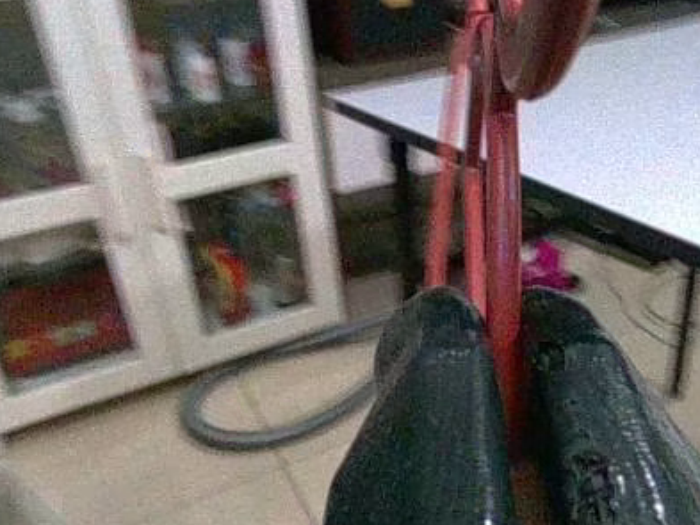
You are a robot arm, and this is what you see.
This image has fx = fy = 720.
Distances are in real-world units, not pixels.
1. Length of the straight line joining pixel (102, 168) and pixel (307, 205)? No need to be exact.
Around 34 cm.
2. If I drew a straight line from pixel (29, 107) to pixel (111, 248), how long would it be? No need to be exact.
That's roughly 25 cm.
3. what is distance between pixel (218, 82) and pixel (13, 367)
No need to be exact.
My estimate is 60 cm.
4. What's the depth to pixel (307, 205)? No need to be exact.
It's roughly 133 cm from the lens.
